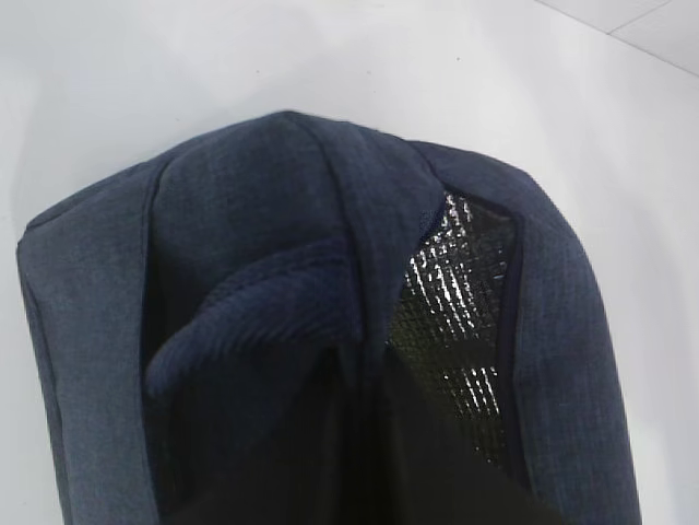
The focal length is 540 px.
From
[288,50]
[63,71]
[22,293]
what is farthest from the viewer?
[288,50]

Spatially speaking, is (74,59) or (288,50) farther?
(288,50)

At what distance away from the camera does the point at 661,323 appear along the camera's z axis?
0.493 m

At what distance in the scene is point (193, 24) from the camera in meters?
0.311

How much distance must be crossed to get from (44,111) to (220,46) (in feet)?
0.338

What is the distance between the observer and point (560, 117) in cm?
46.6

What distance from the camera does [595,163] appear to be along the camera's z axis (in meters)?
0.481

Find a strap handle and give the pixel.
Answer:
[252, 318]

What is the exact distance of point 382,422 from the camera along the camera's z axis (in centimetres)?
8.6

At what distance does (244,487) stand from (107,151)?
9.85 inches

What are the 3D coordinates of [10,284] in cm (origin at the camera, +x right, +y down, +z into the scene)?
(-15.6, 1.8, 24.9)

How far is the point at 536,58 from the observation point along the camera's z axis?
1.514 feet

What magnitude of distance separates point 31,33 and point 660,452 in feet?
1.795

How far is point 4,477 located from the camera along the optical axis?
23.8 centimetres

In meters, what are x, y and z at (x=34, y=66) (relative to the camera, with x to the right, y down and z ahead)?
(-0.156, -0.088, 0.268)

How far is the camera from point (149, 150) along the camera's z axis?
0.289 m

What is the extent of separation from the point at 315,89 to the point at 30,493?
0.869ft

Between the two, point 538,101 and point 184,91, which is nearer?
point 184,91
